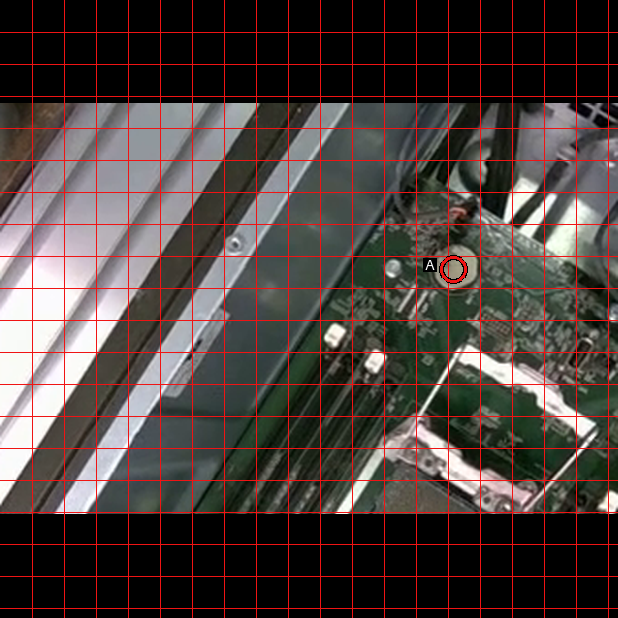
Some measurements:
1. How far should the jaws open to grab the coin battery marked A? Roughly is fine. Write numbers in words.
Twenty-one millimetres
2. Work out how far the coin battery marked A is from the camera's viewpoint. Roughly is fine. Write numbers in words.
Three hundred nineteen millimetres
